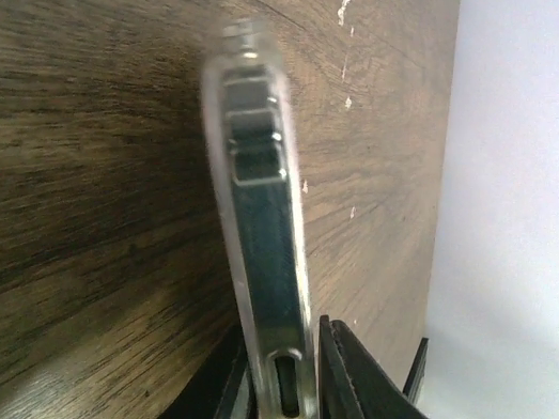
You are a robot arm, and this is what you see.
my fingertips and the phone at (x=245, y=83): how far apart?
2.5 inches
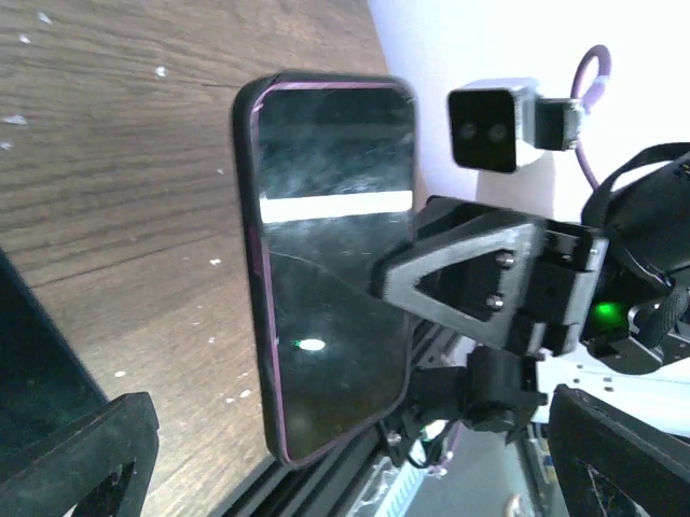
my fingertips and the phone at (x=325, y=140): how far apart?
3.5 inches
